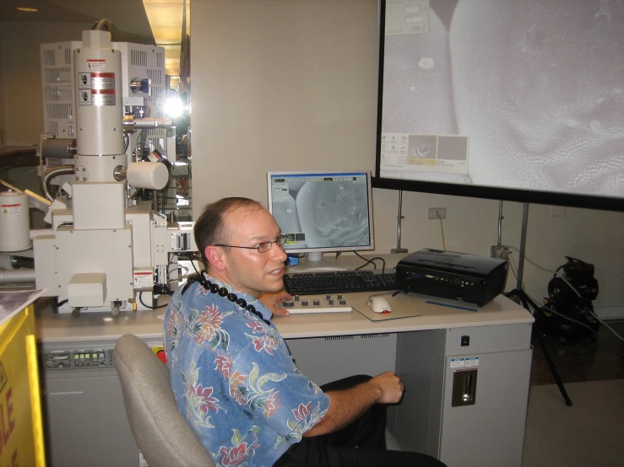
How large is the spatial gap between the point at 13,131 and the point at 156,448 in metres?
5.47

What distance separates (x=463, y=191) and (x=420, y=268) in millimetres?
682

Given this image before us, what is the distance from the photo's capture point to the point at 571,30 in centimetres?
215

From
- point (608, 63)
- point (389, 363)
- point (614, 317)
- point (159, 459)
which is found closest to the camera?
point (159, 459)

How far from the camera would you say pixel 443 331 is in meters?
1.91

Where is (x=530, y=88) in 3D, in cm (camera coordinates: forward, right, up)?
(229, 99, 66)

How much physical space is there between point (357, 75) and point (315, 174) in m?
0.70

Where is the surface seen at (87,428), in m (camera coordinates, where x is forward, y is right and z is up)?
(1.71, -0.76, -0.66)

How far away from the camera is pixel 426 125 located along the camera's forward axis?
2.57 metres

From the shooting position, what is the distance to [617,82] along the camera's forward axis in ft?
6.76

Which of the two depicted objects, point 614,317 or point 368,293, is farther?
point 614,317

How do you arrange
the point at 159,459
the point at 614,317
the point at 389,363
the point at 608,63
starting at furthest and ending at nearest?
the point at 614,317 → the point at 389,363 → the point at 608,63 → the point at 159,459

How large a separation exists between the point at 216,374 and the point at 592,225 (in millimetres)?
3211

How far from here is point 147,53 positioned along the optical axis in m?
2.07

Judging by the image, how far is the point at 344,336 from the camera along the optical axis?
8.00 feet

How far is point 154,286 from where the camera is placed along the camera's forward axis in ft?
6.11

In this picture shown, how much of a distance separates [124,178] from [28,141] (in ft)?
14.4

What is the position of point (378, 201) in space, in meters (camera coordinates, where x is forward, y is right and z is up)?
(2.81, 0.37, 0.18)

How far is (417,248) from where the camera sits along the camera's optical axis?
2900 millimetres

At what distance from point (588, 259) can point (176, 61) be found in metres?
3.16

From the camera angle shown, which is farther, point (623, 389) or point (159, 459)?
point (623, 389)

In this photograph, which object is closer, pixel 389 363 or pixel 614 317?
pixel 389 363

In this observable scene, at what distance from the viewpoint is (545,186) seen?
2.29 metres
